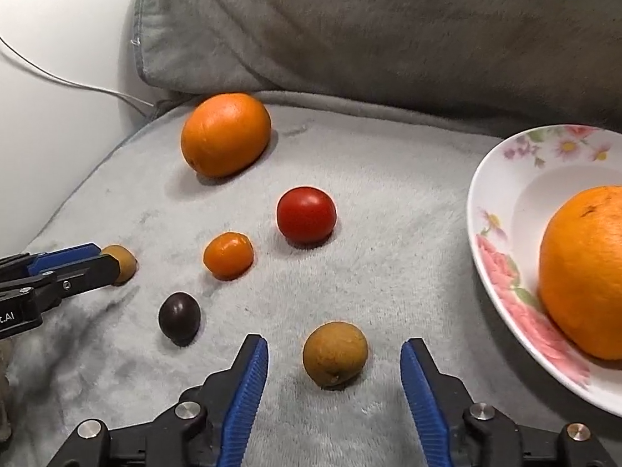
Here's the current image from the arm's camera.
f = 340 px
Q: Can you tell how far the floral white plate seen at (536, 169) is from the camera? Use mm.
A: About 164 mm.
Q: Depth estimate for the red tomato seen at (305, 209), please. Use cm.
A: About 17.6 cm.
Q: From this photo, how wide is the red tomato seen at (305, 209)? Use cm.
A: About 3.2 cm.
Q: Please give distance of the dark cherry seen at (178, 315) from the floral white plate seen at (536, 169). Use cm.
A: About 20.9 cm.
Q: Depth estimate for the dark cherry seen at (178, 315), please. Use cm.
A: About 15.8 cm.
